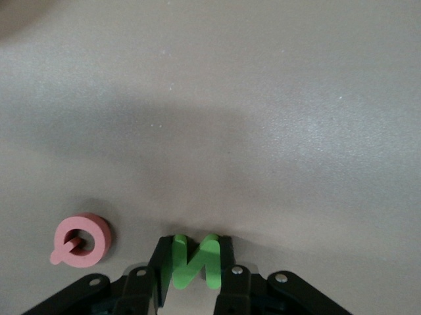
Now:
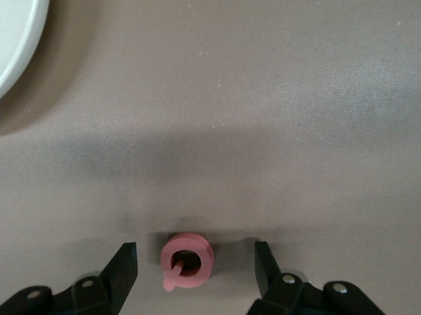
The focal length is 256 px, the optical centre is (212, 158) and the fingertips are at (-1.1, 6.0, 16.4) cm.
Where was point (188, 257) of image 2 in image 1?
[85, 237]
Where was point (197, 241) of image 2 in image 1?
[97, 224]
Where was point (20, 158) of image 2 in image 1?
out of view
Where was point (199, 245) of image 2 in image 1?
[98, 229]
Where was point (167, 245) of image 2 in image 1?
[66, 220]
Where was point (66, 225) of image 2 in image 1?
out of view
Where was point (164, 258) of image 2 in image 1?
[60, 232]
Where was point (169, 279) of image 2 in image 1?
[58, 253]
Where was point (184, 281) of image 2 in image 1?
[72, 259]
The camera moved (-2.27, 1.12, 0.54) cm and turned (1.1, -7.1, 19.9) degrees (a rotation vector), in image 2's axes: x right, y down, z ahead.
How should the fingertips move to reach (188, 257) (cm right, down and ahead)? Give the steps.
In image 1: (85, 237)
Lens distortion: small
With the camera's turn undone = (85, 237) rotated by (-1.1, 7.1, -19.9) degrees = (154, 271)
Disparity in x = 154 − 188 = -34 px
Pixels from centre = 154 − 212 = -58 px
Depth = (focal length × move right − pixels from centre × move ahead) ÷ disparity = (256 × (-2.27) − (-58) × 0.54) ÷ (-34) = (-581.12 − (-31.32)) ÷ (-34) = -549.8 ÷ (-34) = 16.2 cm
Right of the camera = (x − centre x) × depth ÷ focal length = (188 − 212) × 16.2 ÷ 256 = -1.5 cm
Down from the camera = (y − centre y) × depth ÷ focal length = (257 − 158) × 16.2 ÷ 256 = 6.3 cm
From the fingertips = (right, down, depth) − fingertips = (-1.5, 6.3, 16.2) − (-1.1, 6.0, 16.4) = (-0.4, 0.3, -0.2) cm
Is that point where the fingertips would close? yes
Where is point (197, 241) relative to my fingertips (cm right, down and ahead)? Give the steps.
In image 1: (97, 224)
Lens distortion: small
With the camera's turn undone = (97, 224) rotated by (-1.1, 7.1, -19.9) degrees = (161, 255)
Disparity in x = 161 − 197 = -36 px
Pixels from centre = 161 − 212 = -51 px
Depth = (focal length × move right − pixels from centre × move ahead) ÷ disparity = (256 × (-2.27) − (-51) × 0.54) ÷ (-36) = (-581.12 − (-27.54)) ÷ (-36) = -553.58 ÷ (-36) = 15.4 cm
Right of the camera = (x − centre x) × depth ÷ focal length = (197 − 212) × 15.4 ÷ 256 = -0.9 cm
Down from the camera = (y − centre y) × depth ÷ focal length = (241 − 158) × 15.4 ÷ 256 = 5.0 cm
From the fingertips = (right, down, depth) − fingertips = (-0.9, 5.0, 15.4) − (-1.1, 6.0, 16.4) = (0.2, -1.0, -1.0) cm
Is that point where the fingertips would close? maybe
